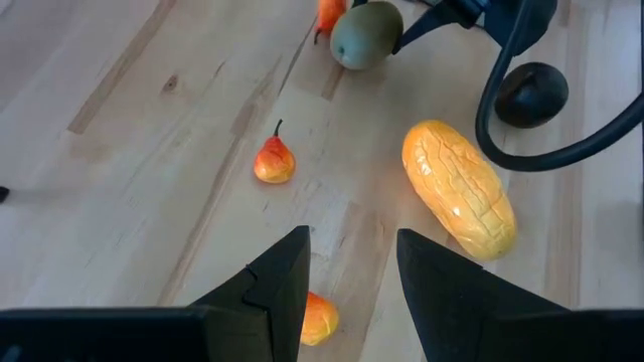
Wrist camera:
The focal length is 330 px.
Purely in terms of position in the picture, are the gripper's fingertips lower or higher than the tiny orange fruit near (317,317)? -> higher
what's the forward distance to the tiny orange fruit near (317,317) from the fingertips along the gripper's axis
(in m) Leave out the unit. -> 0.070
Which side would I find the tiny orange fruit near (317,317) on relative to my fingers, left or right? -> left
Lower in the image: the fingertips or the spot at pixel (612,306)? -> the spot at pixel (612,306)
